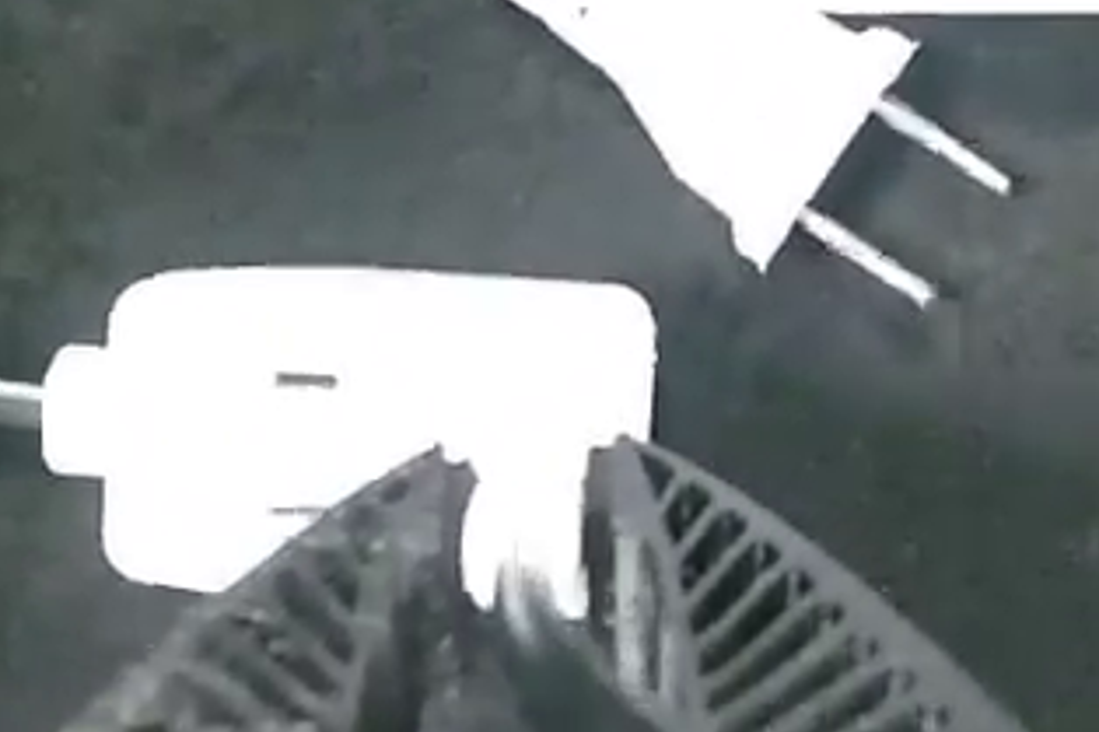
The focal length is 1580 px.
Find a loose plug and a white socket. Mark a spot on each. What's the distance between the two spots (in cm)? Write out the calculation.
Loose plug: pixel (729, 103), depth ≈ 14.6 cm
White socket: pixel (351, 422), depth ≈ 13.3 cm
Offset across the image ≈ 4.3 cm
Depth offset = 14.6 − 13.3 = 1.3 cm
Straight-line distance = √(offset across the image² + depth offset²) = √(4.3² + 1.3²) = 4.5 cm
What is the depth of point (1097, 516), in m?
0.156
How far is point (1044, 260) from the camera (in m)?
0.154
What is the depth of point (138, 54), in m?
0.157
